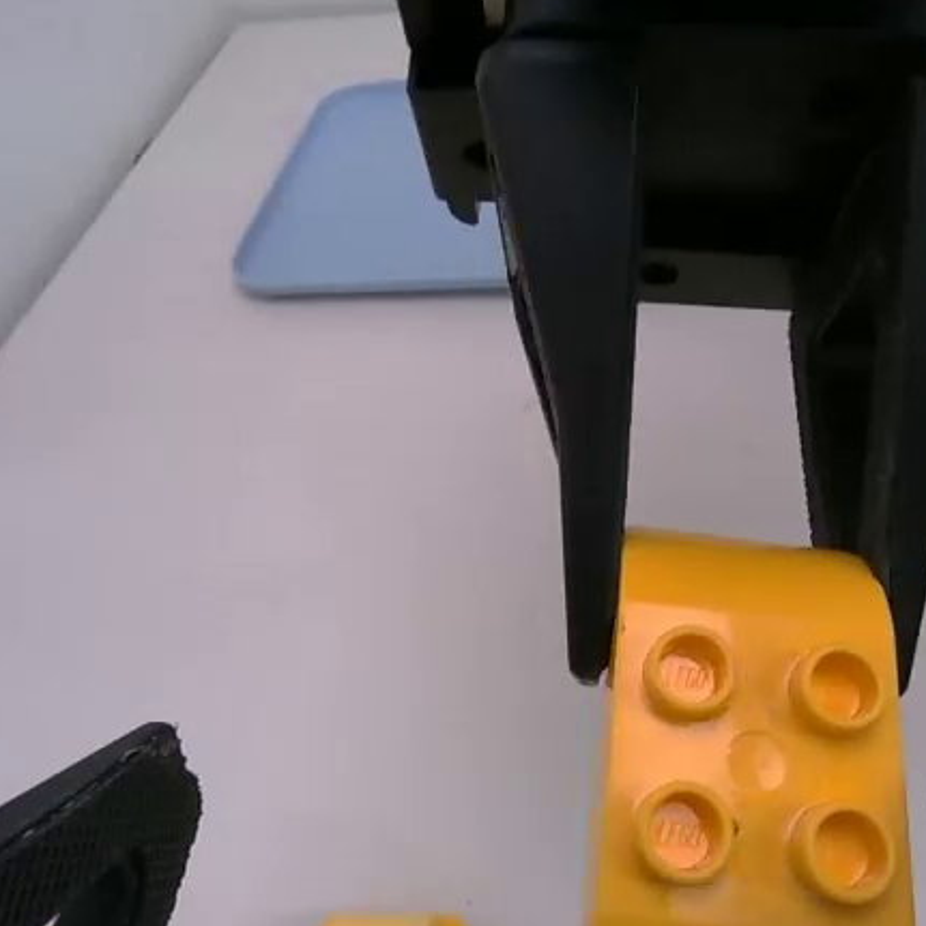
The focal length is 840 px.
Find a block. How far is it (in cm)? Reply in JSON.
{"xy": [757, 761], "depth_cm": 8.6}
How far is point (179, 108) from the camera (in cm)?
72.1
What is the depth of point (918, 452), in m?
0.098
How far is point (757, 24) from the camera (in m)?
0.097
